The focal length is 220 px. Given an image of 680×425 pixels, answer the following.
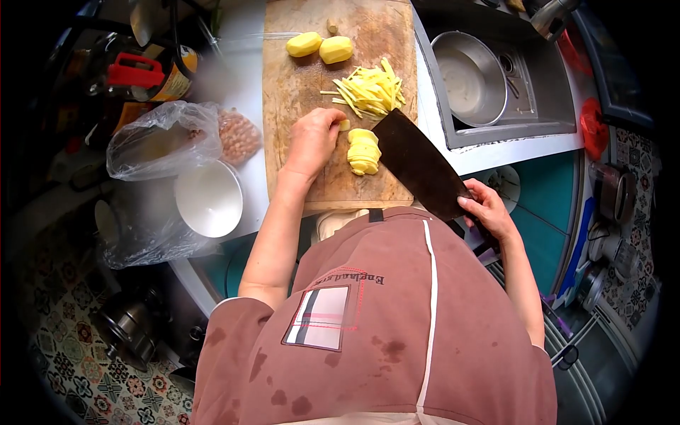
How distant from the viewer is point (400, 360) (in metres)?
0.13

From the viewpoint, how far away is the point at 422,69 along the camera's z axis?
326mm

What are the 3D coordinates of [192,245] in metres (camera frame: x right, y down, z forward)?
(-0.315, 0.047, 0.410)

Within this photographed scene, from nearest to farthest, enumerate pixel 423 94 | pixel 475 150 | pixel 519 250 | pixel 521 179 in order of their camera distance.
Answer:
pixel 519 250, pixel 423 94, pixel 475 150, pixel 521 179

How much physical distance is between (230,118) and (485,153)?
1.807 feet

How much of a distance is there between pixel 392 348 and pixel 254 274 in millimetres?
235

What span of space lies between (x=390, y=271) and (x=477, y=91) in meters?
0.68

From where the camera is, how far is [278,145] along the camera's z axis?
362 millimetres

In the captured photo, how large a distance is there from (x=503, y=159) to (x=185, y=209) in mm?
719

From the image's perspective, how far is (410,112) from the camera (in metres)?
0.34

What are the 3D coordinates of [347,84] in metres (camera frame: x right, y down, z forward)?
(0.021, -0.233, 0.308)

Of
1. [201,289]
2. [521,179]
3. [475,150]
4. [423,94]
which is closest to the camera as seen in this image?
[423,94]

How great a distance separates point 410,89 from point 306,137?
21.8cm

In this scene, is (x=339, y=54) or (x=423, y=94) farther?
(x=423, y=94)

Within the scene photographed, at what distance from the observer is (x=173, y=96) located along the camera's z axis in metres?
0.25

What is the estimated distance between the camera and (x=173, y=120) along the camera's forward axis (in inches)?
7.85

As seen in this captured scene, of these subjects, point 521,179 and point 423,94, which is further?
point 521,179

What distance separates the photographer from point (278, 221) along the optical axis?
0.30 meters

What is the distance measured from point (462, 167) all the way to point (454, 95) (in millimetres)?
307

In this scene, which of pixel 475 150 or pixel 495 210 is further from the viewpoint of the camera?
pixel 475 150

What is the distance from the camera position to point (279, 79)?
31.2 centimetres

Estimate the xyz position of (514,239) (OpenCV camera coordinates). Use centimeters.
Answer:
(29.9, 2.5, 27.1)

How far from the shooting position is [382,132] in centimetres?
32.7
